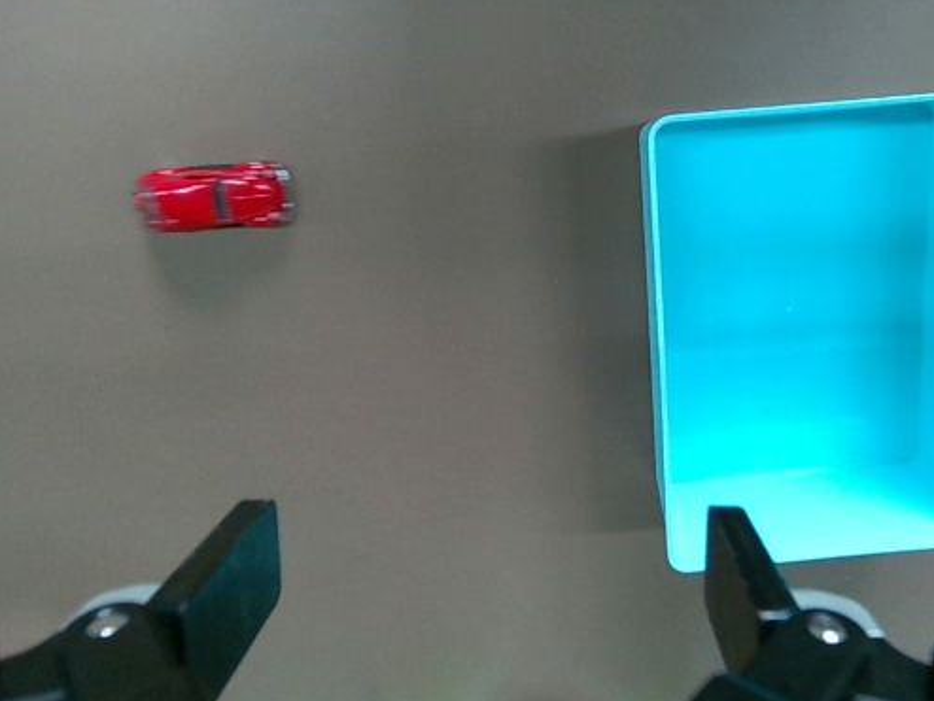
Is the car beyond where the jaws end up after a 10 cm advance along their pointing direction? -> Yes
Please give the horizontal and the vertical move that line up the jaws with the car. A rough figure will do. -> Shift it 21 cm left and 6 cm up.
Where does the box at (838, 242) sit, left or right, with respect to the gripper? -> right
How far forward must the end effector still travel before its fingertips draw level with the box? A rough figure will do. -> 36 cm forward.
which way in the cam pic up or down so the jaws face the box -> Shift up.
